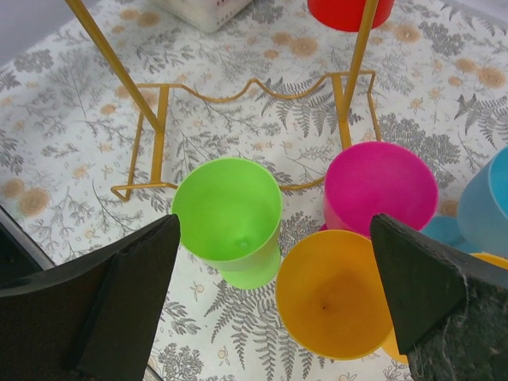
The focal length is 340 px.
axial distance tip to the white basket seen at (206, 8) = 0.424 m
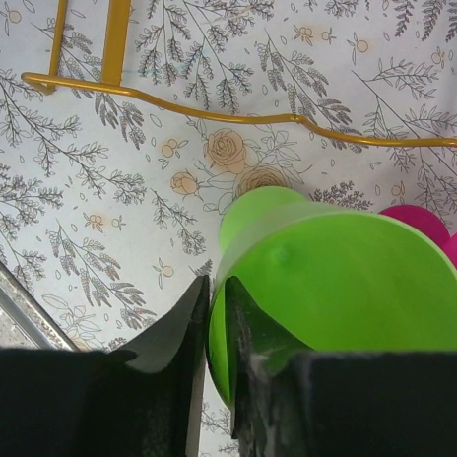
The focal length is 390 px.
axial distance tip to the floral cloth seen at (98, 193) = 0.120 m
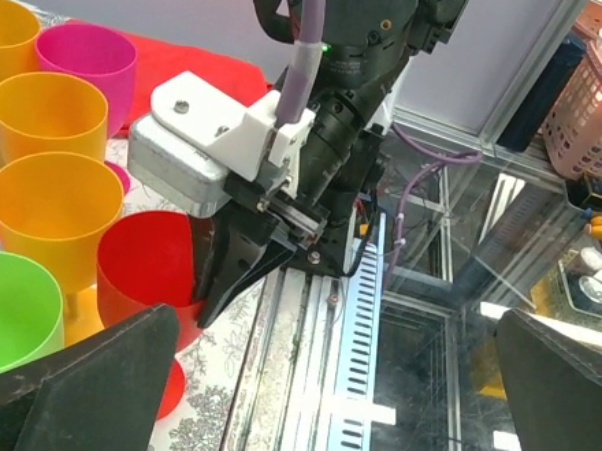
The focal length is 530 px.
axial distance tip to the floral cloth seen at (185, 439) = 0.080 m
